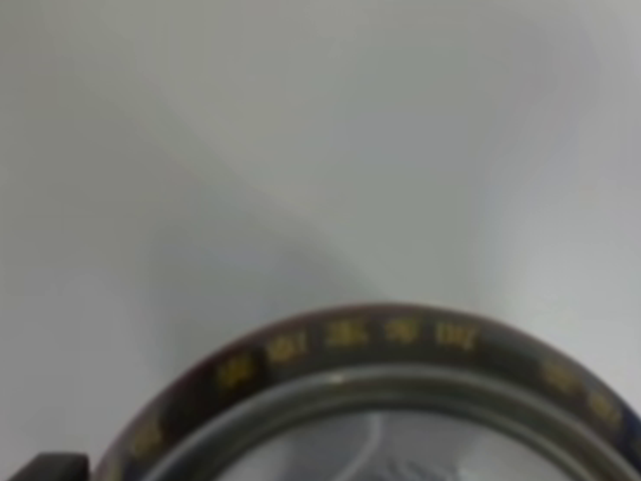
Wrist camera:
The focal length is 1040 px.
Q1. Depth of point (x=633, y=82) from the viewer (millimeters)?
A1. 203 millimetres

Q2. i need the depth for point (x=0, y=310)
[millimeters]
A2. 197 millimetres

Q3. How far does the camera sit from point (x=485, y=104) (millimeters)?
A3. 202 millimetres

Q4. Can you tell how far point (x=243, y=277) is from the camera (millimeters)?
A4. 198 millimetres

